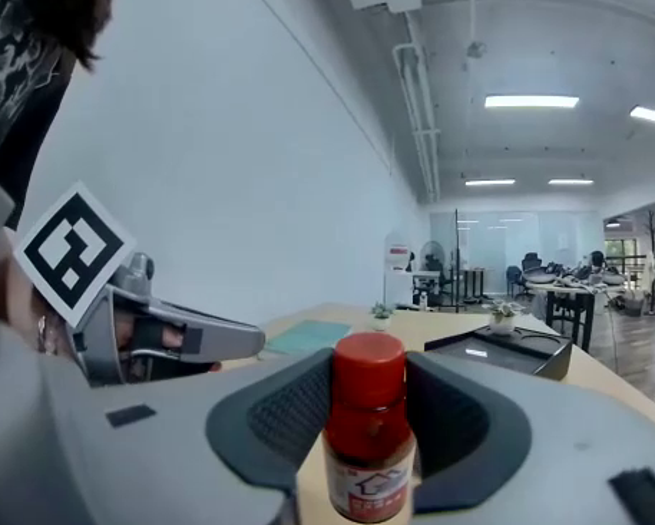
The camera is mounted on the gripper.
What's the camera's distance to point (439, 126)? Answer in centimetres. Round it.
Point (439, 126) sits about 345 centimetres away.
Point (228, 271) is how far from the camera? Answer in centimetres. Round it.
I'd estimate 72 centimetres.
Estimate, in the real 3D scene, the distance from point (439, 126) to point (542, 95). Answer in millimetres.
~2388 millimetres
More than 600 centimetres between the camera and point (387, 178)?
No.
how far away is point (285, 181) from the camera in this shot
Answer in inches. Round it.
38 inches or so.
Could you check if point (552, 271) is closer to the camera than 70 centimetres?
No.
